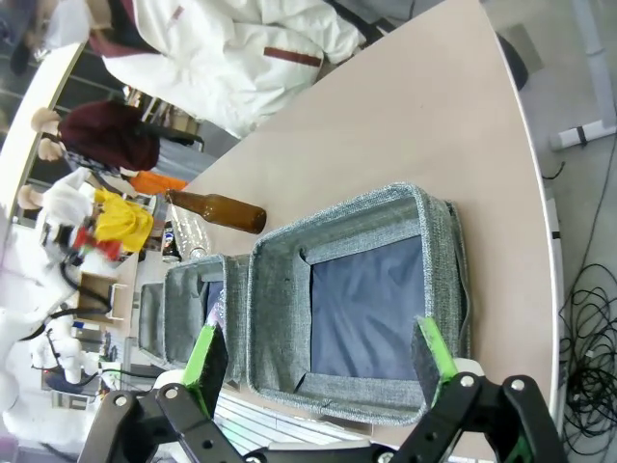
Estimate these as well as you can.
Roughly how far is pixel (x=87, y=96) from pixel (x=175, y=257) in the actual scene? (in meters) The distance is about 4.725 m.
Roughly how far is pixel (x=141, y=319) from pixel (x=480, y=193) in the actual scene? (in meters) The distance is about 1.008 m.
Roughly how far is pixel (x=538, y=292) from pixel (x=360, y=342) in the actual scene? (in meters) The distance is about 0.225 m.
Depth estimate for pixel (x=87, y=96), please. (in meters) Approximately 4.086 m.
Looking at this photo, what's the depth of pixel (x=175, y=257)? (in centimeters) 99.9 cm, roughly.
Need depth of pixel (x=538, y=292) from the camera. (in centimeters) 27.3 cm from the camera.
